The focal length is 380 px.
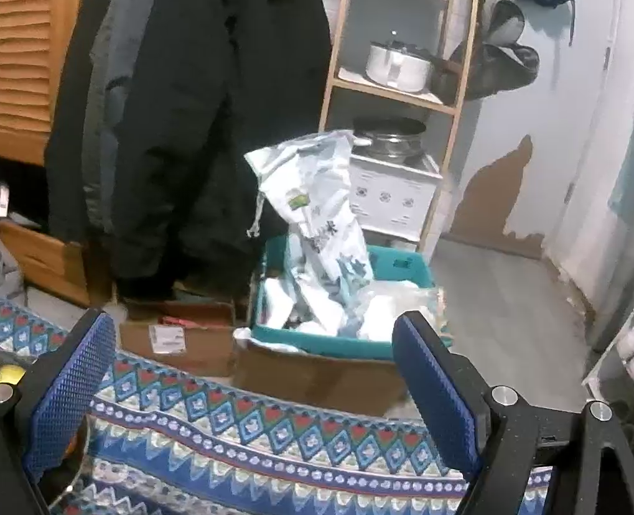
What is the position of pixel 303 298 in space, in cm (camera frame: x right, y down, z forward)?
(-2.3, 7.5, 69.3)

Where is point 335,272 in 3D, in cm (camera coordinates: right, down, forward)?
(3.2, 2.5, 66.9)

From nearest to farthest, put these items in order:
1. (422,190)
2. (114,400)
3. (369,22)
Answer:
(114,400)
(422,190)
(369,22)

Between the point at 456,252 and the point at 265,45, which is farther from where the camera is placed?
the point at 456,252

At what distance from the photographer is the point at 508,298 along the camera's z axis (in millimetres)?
1482

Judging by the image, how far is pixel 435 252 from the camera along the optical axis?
1686 millimetres

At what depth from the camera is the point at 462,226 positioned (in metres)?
1.769

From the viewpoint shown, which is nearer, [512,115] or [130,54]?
[130,54]

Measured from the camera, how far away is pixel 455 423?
0.077 metres

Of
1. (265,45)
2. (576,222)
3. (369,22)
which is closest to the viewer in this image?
(265,45)

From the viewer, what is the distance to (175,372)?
1.484ft

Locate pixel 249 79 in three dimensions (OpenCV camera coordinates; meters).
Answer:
(-0.109, -0.300, 0.591)

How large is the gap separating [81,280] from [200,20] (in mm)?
716

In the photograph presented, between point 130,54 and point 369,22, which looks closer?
point 130,54

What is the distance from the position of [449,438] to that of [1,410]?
0.100 meters

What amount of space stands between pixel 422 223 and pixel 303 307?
0.350 metres

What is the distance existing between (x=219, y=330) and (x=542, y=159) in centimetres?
158.7

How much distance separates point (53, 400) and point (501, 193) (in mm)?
1873

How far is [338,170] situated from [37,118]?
66.8cm

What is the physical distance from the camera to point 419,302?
0.657 metres

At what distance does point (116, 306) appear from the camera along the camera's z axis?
3.203ft

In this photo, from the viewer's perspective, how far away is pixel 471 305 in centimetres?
140.0

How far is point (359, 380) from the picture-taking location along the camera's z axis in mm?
683
